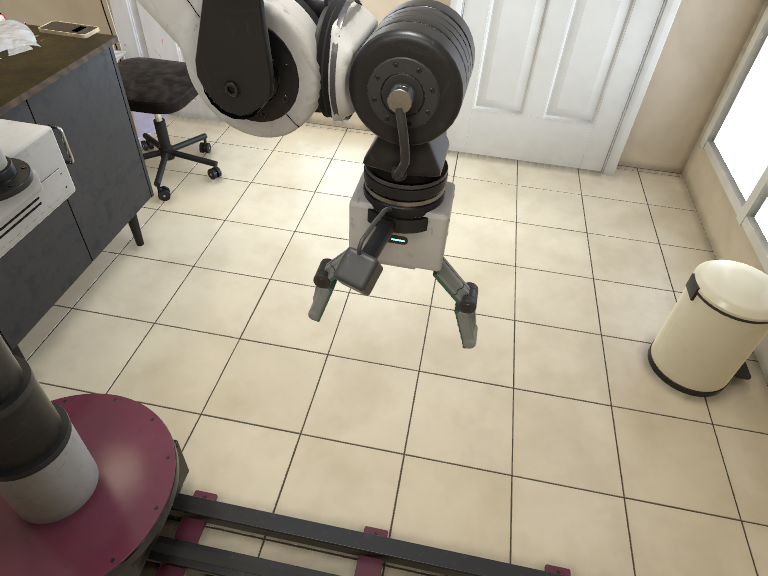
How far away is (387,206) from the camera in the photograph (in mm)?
402

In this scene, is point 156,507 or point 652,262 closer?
point 156,507

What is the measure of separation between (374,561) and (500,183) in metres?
1.815

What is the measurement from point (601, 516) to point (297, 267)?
4.255 ft

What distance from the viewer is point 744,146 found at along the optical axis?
84.85 inches

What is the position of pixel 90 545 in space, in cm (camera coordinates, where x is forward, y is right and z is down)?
(106.1, -57.0, 50.0)

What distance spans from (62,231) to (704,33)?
8.458ft

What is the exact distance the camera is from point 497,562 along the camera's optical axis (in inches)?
50.73

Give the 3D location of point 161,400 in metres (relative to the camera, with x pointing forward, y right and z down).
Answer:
(1.614, -0.658, 0.333)

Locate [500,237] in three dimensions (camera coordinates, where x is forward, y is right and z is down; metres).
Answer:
(2.278, 0.486, -0.211)

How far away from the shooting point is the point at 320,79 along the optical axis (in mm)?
345

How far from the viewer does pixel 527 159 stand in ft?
8.954

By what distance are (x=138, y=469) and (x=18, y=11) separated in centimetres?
280.1

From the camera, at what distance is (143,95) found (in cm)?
209.5

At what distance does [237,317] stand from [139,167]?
0.656 meters

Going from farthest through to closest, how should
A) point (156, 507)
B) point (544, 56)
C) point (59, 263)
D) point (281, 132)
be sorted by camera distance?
point (544, 56) → point (59, 263) → point (156, 507) → point (281, 132)

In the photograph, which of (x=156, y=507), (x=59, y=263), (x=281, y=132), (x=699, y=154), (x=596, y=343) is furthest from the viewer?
(x=699, y=154)

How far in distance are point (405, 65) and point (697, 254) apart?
2.327 meters

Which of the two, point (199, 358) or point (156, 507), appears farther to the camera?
point (199, 358)

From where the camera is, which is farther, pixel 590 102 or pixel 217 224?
pixel 590 102

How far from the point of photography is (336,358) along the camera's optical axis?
1.763m

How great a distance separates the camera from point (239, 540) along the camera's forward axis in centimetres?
133.4

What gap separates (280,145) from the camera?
8.993 feet
